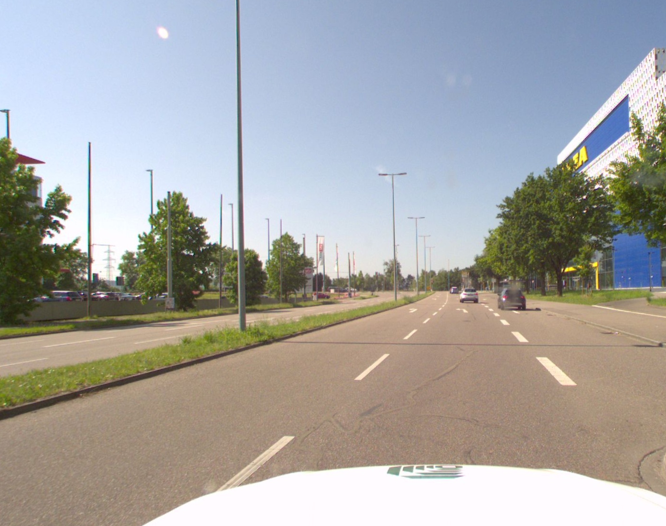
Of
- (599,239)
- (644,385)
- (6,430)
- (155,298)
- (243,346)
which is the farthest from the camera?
(599,239)

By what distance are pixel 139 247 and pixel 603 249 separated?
46.8m

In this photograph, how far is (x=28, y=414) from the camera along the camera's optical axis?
20.6ft

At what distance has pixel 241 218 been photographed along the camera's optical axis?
14.0m

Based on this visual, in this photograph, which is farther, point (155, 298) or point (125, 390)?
point (155, 298)

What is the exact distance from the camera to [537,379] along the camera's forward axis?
715 cm

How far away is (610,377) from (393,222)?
119 feet

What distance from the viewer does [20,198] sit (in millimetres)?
28566

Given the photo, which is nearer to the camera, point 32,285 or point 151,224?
point 32,285

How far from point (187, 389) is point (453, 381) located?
4126mm

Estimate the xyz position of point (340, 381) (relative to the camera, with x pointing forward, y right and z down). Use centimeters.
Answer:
(761, 18, 193)

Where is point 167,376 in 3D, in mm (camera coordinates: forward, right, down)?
(8602, -2749, 1951)

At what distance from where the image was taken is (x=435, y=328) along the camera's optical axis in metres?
16.5

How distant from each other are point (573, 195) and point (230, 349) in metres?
44.6

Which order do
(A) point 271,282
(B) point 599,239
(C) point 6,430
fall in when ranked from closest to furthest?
1. (C) point 6,430
2. (B) point 599,239
3. (A) point 271,282

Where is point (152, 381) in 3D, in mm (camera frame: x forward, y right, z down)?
(8099, -2822, 1906)

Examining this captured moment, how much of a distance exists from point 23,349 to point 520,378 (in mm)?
15248

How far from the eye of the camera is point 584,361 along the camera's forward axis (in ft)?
28.7

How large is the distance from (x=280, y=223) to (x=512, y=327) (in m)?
51.4

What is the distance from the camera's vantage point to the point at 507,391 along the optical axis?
21.2 feet

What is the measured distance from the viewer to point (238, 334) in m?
12.9

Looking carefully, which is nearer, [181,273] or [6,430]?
[6,430]

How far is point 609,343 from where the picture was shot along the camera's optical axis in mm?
11289
